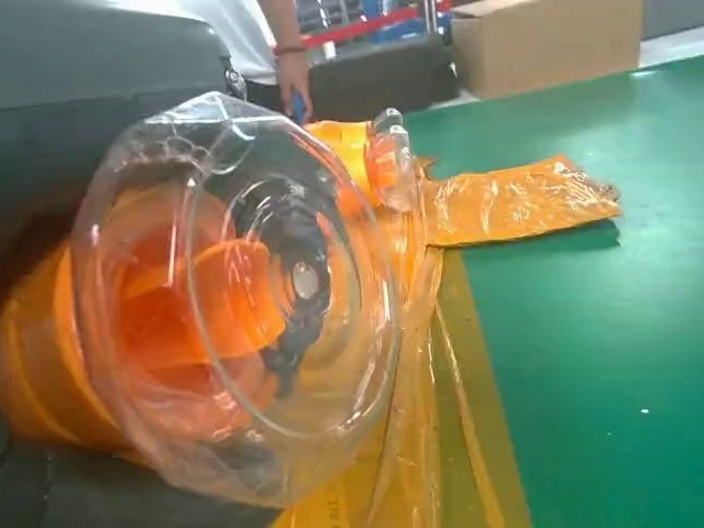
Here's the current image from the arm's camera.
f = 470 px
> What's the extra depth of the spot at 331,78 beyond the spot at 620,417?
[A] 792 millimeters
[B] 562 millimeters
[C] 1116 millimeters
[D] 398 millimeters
[B] 562 millimeters
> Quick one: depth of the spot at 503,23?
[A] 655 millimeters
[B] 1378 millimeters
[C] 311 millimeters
[A] 655 millimeters
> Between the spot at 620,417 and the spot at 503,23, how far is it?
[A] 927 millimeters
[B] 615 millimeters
[B] 615 millimeters
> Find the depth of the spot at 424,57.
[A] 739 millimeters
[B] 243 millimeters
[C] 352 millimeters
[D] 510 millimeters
[A] 739 millimeters
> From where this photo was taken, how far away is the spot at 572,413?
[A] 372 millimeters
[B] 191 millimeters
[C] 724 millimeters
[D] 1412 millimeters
[B] 191 millimeters
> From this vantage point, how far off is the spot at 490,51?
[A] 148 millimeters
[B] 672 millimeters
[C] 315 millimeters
[B] 672 millimeters
